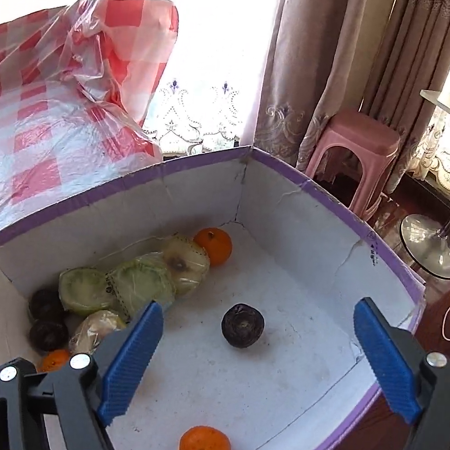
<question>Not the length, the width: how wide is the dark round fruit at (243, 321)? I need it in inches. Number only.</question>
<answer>1.6</answer>
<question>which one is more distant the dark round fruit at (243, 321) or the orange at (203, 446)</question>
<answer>dark round fruit</answer>
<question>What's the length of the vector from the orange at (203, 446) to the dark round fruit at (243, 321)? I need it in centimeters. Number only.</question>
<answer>12.3</answer>
